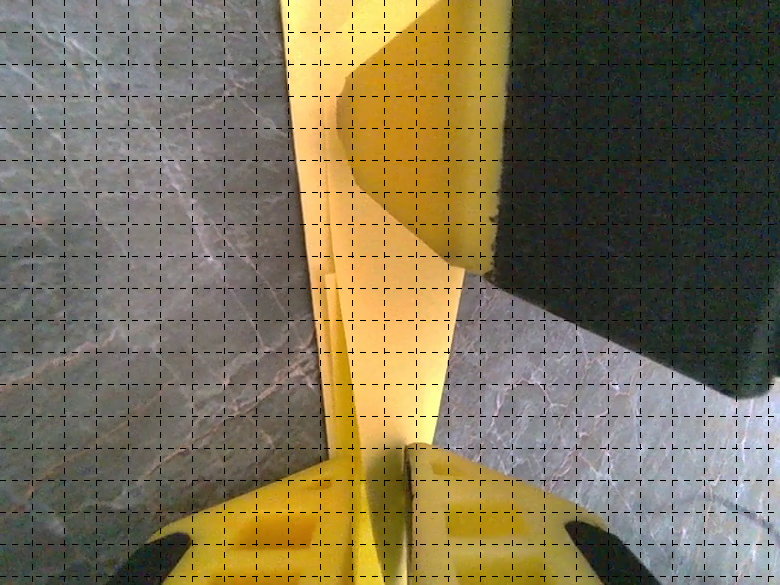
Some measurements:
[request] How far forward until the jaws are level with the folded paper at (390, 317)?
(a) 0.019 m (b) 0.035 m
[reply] a
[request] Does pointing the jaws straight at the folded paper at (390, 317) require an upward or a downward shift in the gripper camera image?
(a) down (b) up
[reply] b
